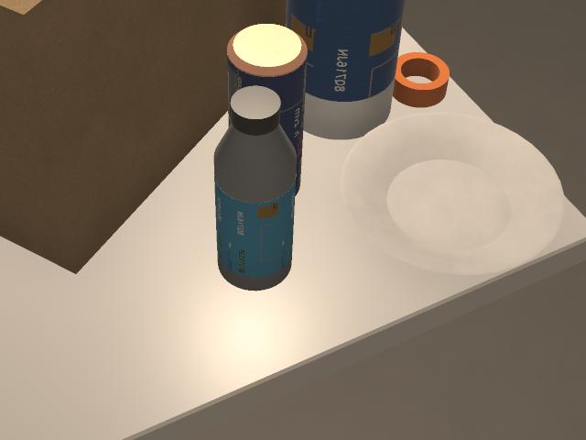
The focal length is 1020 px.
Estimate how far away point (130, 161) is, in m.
0.712
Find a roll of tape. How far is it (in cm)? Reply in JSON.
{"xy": [422, 69], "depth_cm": 85.3}
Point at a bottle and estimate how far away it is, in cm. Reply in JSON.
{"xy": [255, 192], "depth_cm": 62.9}
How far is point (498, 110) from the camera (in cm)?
176.3
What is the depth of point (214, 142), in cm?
79.8
